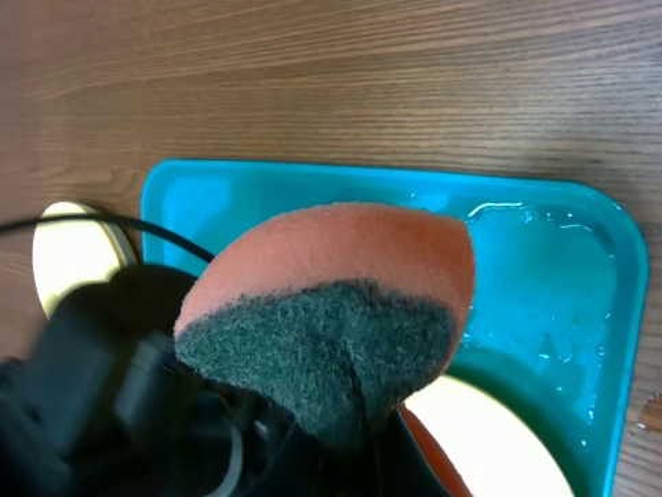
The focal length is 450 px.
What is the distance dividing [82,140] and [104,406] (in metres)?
0.42

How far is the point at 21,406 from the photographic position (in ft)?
0.56

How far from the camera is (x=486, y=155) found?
27.7cm

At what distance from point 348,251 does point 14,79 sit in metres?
0.64

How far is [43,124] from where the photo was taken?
53.0 cm

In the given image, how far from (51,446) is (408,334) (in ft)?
0.52

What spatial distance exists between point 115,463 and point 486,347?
221 mm

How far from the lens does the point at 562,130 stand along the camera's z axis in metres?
0.25

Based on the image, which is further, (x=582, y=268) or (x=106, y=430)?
(x=582, y=268)

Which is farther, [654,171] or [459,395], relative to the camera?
[459,395]

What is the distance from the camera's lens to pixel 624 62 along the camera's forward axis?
9.16 inches

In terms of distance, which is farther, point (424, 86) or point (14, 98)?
point (14, 98)

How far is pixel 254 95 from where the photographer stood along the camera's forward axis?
36.5cm

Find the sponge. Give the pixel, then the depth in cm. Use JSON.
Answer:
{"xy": [352, 276], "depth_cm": 7.1}

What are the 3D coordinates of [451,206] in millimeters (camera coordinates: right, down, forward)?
(80, -28, 291)

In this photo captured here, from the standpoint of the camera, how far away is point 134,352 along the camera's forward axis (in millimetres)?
158

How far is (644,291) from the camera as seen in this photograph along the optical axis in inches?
9.40

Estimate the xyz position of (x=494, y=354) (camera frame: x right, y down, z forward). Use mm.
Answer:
(108, 69, 291)
